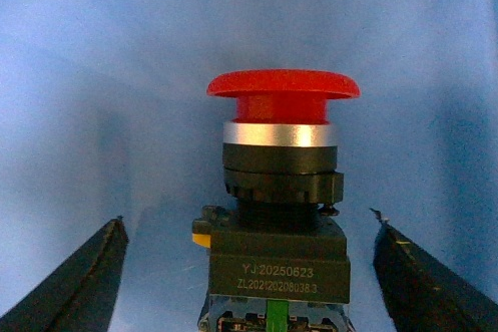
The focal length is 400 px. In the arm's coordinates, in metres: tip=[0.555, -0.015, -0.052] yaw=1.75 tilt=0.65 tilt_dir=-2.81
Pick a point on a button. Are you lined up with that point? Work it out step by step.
Button: pixel (281, 182)
Where the gripper would land, going straight down: (243, 221)
Error right in the picture ≈ 0.008 m
Error up in the picture ≈ 0.010 m
Picture right, in the arm's axes = (cos(yaw), sin(yaw)) = (cos(1.75), sin(1.75)) = (-0.178, 0.984)
Picture up, in the arm's axes = (-sin(yaw), cos(yaw)) = (-0.984, -0.178)
Move = error right × picture right + error up × picture up = 0.008 × (-0.178, 0.984) + 0.010 × (-0.984, -0.178) = (-0.011, 0.006) m
New position = tip + move = (0.555, -0.015) + (-0.011, 0.006) = (0.544, -0.009) m
Length of the move = √((-0.011)² + 0.006²) = 0.013 m
Lined up (within 0.02 m)? 0.013 < 0.02, so yes
